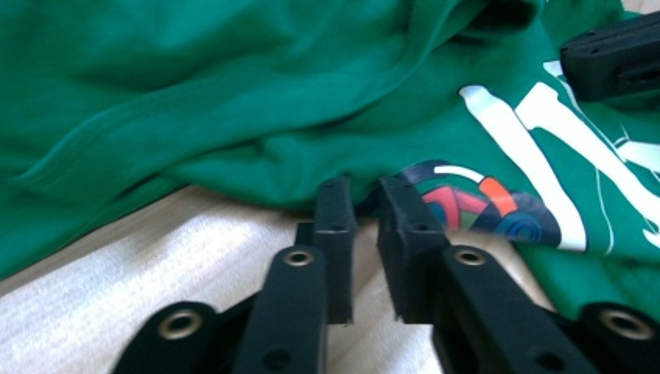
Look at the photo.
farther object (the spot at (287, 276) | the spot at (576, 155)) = The spot at (576, 155)
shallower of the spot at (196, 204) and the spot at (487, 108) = The spot at (196, 204)
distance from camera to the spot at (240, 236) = 107 millimeters
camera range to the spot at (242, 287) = 101 millimeters
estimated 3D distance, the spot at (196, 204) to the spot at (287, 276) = 59 millimeters
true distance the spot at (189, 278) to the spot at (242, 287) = 16 millimeters
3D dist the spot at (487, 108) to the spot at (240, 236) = 103 millimeters
